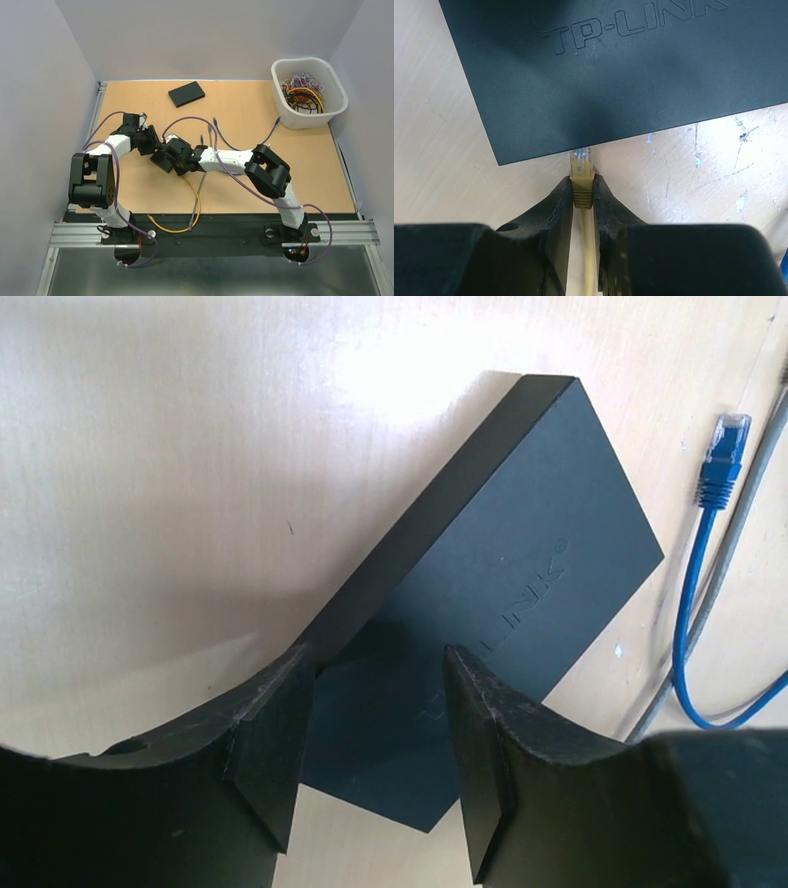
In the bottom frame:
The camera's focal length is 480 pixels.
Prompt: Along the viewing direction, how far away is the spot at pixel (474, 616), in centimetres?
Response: 15.3 centimetres

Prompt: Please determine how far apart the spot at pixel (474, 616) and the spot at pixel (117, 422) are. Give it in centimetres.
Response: 11.2 centimetres

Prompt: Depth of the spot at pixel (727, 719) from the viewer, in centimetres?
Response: 37.7 centimetres

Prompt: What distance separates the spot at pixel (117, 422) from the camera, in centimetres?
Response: 12.0 centimetres

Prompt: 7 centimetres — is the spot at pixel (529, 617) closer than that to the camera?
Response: no

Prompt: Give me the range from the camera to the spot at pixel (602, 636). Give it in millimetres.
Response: 253 millimetres

